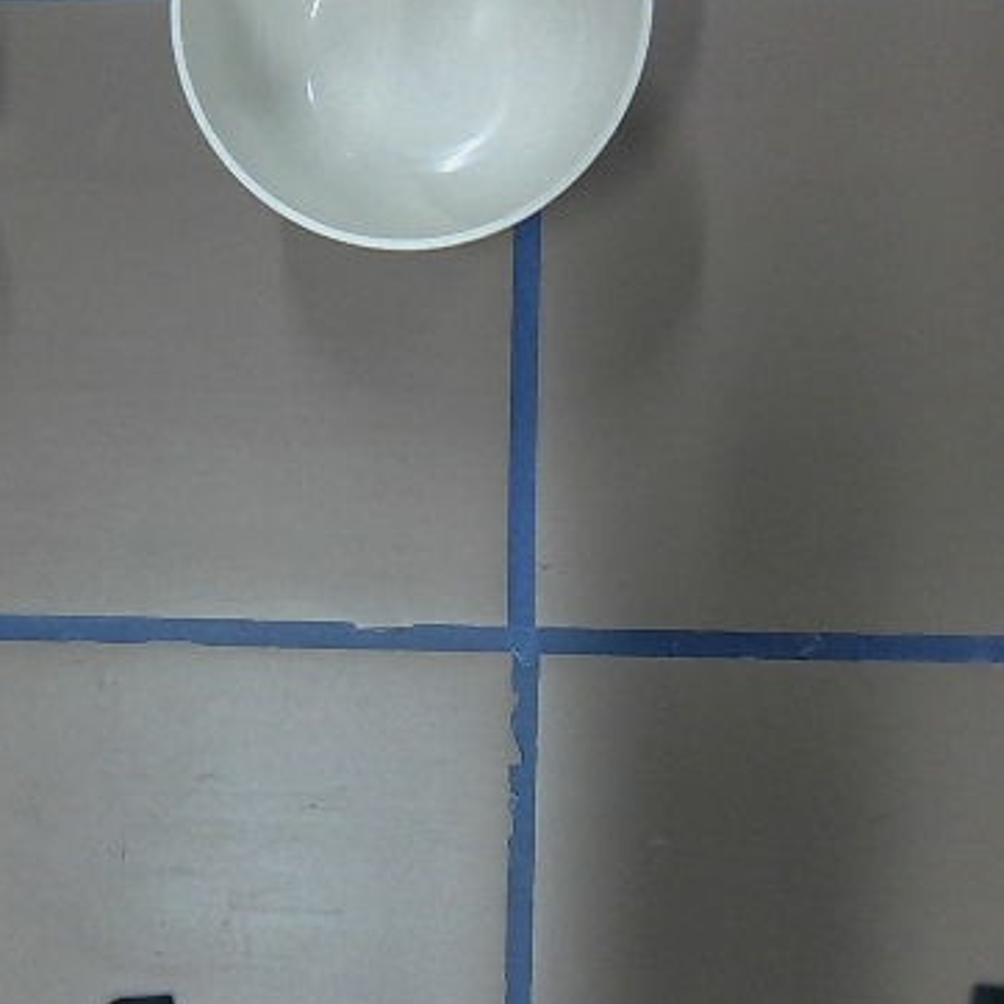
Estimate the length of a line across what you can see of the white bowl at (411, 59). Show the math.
Actual span ≈ 14.3 cm
Edges: (178, 67), (642, 67)
Apparent span = 642 − 178 = 464 px
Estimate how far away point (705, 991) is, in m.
0.48
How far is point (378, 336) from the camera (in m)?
0.47
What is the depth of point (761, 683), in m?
0.47
